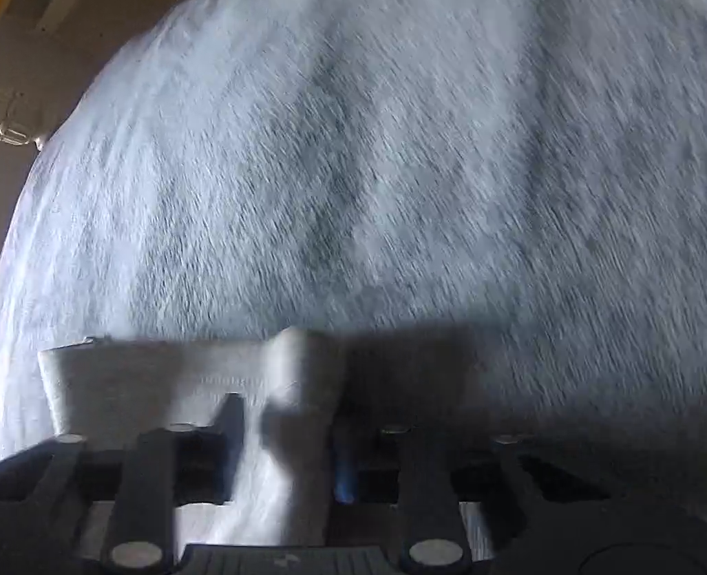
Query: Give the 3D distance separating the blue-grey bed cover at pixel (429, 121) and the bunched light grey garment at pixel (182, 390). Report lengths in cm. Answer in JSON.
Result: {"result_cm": 12.5}
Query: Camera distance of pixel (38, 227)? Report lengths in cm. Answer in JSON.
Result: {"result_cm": 45.8}
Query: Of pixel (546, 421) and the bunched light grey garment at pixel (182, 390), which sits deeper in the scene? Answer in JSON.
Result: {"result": "bunched light grey garment at pixel (182, 390)"}
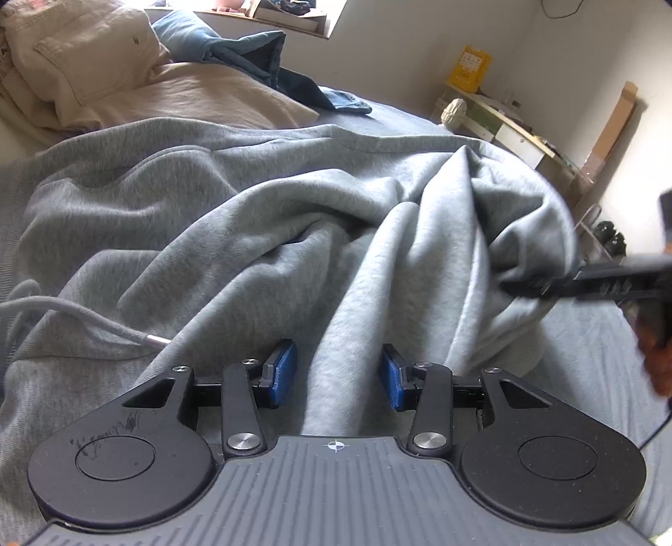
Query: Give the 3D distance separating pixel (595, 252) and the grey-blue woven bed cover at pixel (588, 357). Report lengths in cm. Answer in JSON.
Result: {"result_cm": 149.7}
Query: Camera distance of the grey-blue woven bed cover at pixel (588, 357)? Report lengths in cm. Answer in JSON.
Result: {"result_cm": 31.7}
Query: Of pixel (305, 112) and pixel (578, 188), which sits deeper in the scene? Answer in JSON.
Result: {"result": "pixel (578, 188)"}
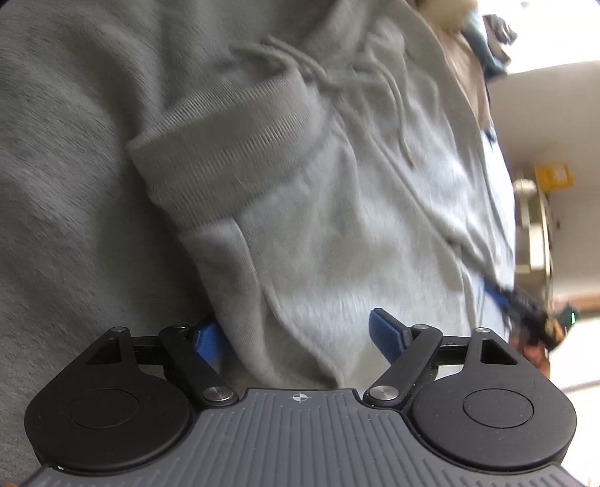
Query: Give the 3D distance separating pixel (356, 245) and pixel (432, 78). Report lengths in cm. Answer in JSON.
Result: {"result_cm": 29.8}
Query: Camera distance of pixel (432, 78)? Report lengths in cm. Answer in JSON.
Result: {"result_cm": 31.0}
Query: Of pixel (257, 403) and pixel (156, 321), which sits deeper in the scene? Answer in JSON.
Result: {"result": "pixel (156, 321)"}
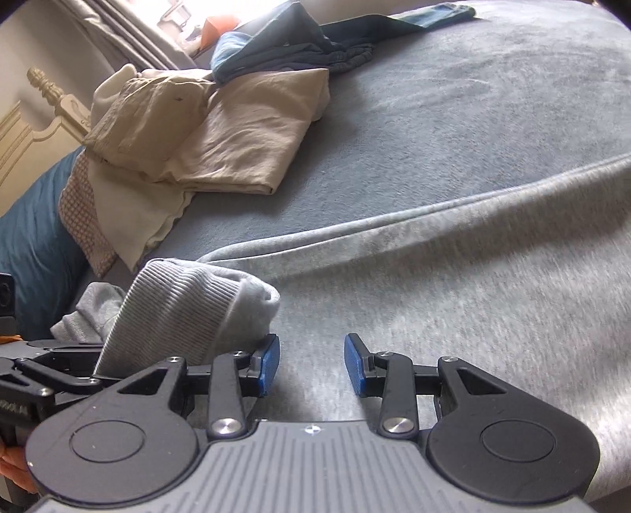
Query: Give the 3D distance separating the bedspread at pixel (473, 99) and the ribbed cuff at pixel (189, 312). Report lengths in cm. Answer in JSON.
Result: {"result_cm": 31.5}
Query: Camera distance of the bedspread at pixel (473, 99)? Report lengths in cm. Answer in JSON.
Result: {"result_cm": 23.3}
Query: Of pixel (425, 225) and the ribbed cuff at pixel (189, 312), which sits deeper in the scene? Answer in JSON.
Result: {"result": "pixel (425, 225)"}
